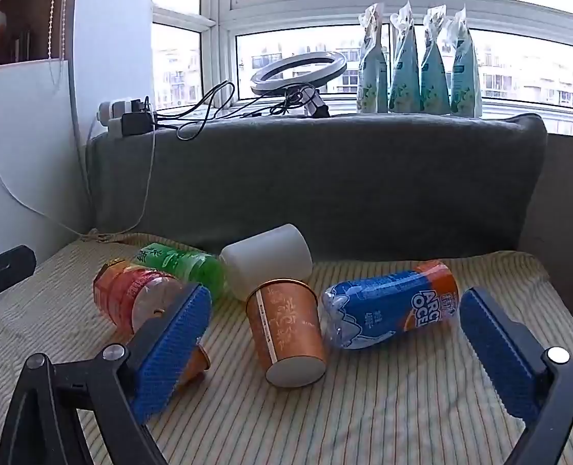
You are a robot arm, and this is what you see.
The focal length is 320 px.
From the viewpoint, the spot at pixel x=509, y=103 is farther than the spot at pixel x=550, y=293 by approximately 636 millimetres.
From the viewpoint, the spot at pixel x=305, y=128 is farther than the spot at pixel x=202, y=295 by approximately 314 millimetres.
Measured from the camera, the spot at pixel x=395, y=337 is 289 millimetres away.
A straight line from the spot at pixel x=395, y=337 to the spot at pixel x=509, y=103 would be 1132 millimetres long.
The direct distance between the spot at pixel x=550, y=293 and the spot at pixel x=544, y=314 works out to 50 millimetres.
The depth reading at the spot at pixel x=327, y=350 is 291 millimetres.
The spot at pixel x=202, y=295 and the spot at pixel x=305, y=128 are 360 millimetres apart.
